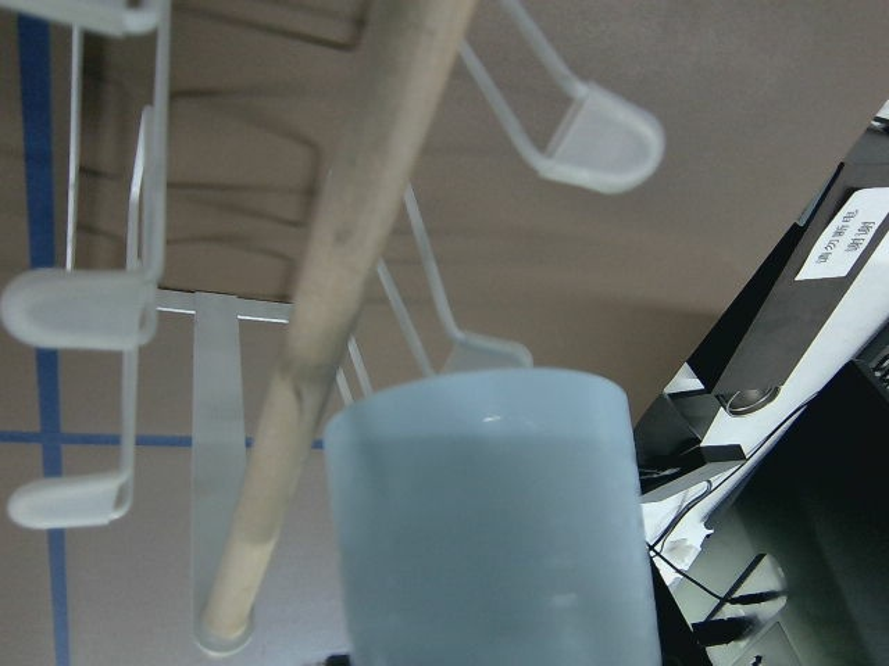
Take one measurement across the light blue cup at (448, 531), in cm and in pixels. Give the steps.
Real size ≈ 6.3 cm
Edges: (339, 544), (640, 509)
Apparent size = √((640 - 339)² + (544 - 509)²) = 303 px
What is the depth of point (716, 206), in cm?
36.8
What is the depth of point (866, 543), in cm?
44.4
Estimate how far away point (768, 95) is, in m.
0.324
